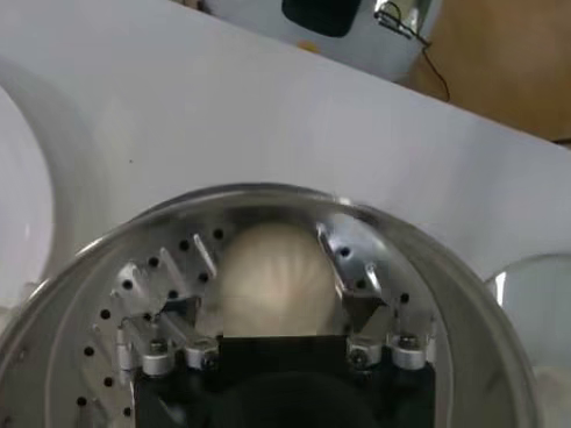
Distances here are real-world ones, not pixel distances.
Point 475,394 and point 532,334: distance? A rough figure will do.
25 centimetres
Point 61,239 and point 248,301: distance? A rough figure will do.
25 centimetres
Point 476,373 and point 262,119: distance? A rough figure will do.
28 centimetres
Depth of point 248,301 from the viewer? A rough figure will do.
24 centimetres
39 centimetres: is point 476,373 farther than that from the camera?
no
